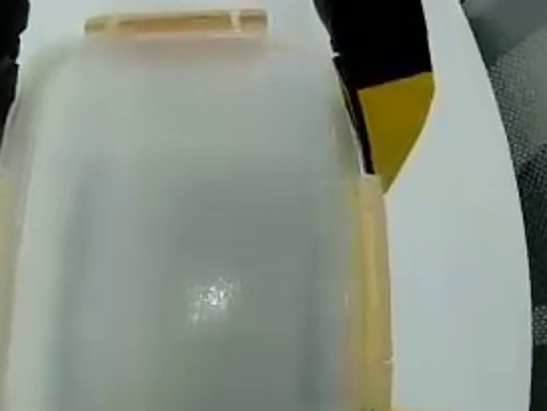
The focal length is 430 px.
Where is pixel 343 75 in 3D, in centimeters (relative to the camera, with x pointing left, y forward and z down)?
(-1.7, 9.6, -3.0)

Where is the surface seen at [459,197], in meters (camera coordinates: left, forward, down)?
(-0.095, 0.201, -0.004)

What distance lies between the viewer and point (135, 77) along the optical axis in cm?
16.6

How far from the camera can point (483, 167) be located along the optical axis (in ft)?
0.682

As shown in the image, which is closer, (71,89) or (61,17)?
(71,89)

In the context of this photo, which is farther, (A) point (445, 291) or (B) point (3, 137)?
(A) point (445, 291)

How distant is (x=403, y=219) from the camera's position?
0.635 feet

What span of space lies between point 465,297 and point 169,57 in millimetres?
172

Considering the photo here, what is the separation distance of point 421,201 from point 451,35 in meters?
0.119

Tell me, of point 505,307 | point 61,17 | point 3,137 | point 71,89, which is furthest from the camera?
point 61,17

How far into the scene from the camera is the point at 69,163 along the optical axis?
156 millimetres

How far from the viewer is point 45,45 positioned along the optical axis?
8.29 inches

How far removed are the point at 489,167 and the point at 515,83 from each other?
91 mm

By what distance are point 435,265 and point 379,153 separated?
0.098 metres

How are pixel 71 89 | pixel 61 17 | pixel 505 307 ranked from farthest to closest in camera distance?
pixel 61 17 > pixel 505 307 > pixel 71 89

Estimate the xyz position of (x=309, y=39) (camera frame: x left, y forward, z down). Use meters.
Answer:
(-0.023, 0.224, -0.092)

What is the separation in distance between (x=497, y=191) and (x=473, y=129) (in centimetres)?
3.6

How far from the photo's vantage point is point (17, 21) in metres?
0.091

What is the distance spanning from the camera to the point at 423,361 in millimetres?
173

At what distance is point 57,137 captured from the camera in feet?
0.516

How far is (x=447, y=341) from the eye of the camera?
17.7cm

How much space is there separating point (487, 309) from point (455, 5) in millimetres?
195

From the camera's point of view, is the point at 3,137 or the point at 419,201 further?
the point at 419,201
